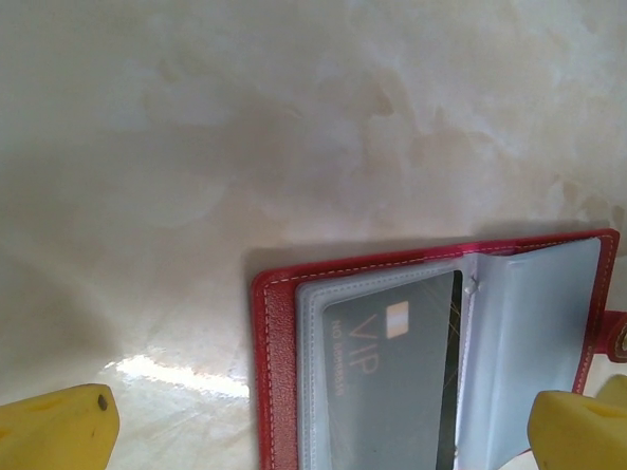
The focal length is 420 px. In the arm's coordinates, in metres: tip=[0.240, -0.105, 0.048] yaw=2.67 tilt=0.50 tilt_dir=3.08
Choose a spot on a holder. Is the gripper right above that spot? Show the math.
Holder: pixel (274, 401)
Spot straight below the gripper: (272, 346)
Error right in the image ~ 0.001 m
Error up in the image ~ -0.020 m
Image right, in the arm's axes = (cos(yaw), sin(yaw)) = (cos(2.67), sin(2.67)) = (-0.891, 0.454)
Image up, in the arm's axes = (-sin(yaw), cos(yaw)) = (-0.454, -0.891)
Move = error right * image right + error up * image up = 0.001 * (-0.891, 0.454) + (-0.020) * (-0.454, -0.891) = (0.008, 0.018) m
Target = tip + move = (0.240, -0.105) + (0.008, 0.018) = (0.248, -0.087) m
Distance to move = sqrt(0.008**2 + 0.018**2) = 0.01970 m
Lined up (within 0.02 m)? 0.01970 < 0.02, so yes
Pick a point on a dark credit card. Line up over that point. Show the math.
Dark credit card: pixel (395, 390)
Spot straight below the gripper: (272, 346)
Error right in the image ~ 0.038 m
Error up in the image ~ -0.020 m
Image right, in the arm's axes = (cos(yaw), sin(yaw)) = (cos(2.67), sin(2.67)) = (-0.891, 0.454)
Image up, in the arm's axes = (-sin(yaw), cos(yaw)) = (-0.454, -0.891)
Move = error right * image right + error up * image up = 0.038 * (-0.891, 0.454) + (-0.020) * (-0.454, -0.891) = (-0.025, 0.035) m
Target = tip + move = (0.240, -0.105) + (-0.025, 0.035) = (0.215, -0.070) m
Distance to move = sqrt((-0.025)**2 + 0.035**2) = 0.043 m
Lined up before moving (within 0.02 m)? 0.043 >= 0.02, so no
